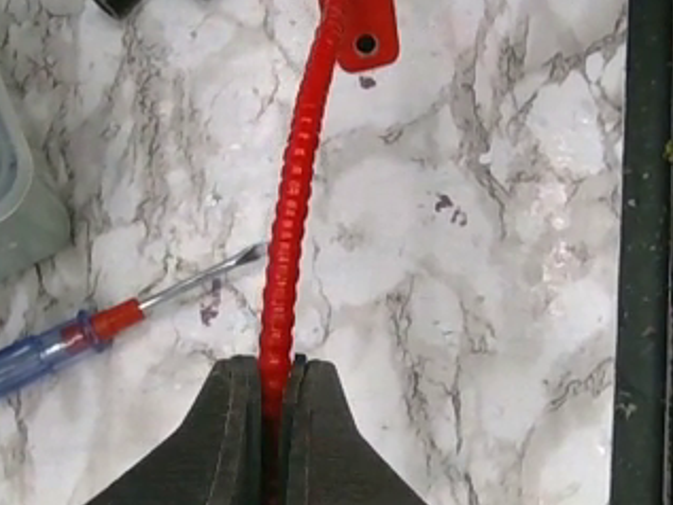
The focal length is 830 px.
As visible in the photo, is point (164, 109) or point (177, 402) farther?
point (164, 109)

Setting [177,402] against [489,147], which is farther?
[489,147]

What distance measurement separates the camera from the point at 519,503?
1.337 feet

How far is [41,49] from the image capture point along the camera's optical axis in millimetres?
464

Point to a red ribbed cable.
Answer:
(291, 183)

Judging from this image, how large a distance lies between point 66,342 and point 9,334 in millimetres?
42

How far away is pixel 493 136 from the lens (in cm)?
45.0

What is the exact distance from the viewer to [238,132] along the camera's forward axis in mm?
452

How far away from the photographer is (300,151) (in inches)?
5.47

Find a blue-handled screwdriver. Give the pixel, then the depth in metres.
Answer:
(37, 359), 0.409 metres

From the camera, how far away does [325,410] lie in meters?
0.114

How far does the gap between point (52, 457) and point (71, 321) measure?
0.069 metres

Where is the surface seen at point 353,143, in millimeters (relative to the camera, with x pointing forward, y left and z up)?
(450, -9, 59)

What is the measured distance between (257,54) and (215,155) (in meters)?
0.063

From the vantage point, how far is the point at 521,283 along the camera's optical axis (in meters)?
0.432

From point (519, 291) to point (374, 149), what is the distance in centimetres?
10.7

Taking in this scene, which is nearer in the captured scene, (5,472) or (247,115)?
(5,472)

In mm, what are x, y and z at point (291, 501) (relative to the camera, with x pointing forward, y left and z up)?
(83, 5, -25)

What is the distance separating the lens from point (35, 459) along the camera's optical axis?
41.3 centimetres
